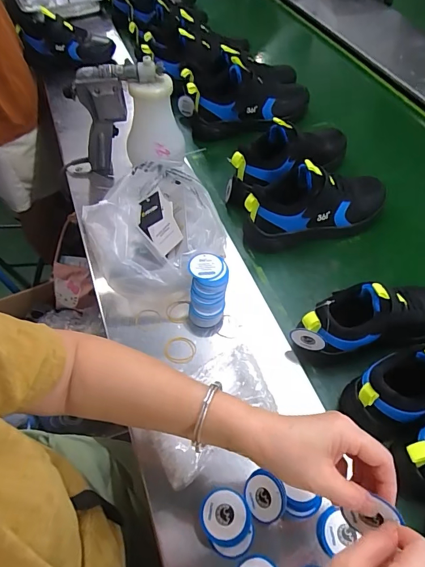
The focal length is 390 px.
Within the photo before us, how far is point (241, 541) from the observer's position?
0.41m

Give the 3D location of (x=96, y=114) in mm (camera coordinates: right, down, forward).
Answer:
(-195, -283, 648)

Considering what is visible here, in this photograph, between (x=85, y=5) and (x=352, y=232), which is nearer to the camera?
(x=352, y=232)

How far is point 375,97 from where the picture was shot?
3.082ft

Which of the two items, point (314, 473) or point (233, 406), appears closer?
point (314, 473)

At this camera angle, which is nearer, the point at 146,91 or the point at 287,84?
the point at 146,91

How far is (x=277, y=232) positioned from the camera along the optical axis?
65.7 centimetres

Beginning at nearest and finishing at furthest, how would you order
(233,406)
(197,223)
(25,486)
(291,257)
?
(25,486) < (233,406) < (197,223) < (291,257)

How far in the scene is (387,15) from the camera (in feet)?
3.86

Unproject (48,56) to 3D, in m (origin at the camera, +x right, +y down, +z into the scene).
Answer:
(-0.396, -0.547, 0.933)

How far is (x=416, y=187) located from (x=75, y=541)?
85.8 centimetres

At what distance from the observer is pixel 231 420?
336 mm

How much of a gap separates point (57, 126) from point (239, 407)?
76.2cm

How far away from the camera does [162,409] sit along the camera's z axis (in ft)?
1.18

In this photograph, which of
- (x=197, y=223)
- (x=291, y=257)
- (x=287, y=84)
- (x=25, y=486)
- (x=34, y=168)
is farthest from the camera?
(x=34, y=168)

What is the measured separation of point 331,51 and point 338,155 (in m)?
0.55

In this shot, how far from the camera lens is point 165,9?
3.315 ft

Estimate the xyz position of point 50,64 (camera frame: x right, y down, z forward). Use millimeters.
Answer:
(-396, -535, 947)

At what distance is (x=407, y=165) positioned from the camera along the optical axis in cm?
84.7

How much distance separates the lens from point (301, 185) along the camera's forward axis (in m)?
0.67

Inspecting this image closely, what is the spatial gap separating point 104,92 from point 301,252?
0.42 meters

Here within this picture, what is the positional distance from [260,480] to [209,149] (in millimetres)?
708

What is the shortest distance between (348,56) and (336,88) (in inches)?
5.27
